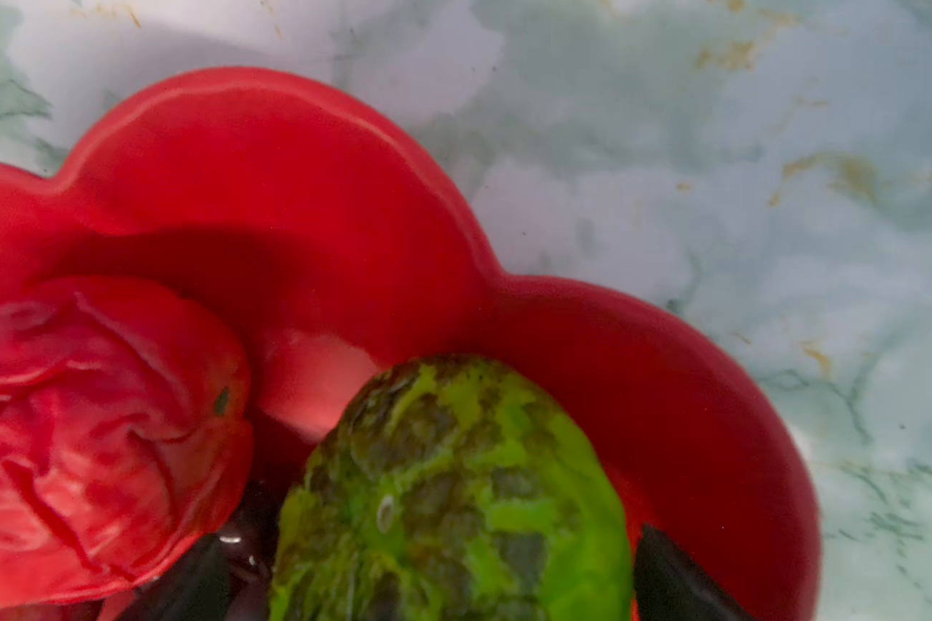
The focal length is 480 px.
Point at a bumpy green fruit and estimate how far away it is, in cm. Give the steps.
Pixel: (446, 460)
Edge pixels: (279, 541), (628, 541)
Size in the image = 628 - 279 = 349 px
Actual size ≈ 6.4 cm
Distance from the camera = focal length × actual size / size in the image = 480 × 6.4 / 349 = 8.8 cm
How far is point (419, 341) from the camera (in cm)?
12.0
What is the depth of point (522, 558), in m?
0.07
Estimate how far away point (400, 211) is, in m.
0.09
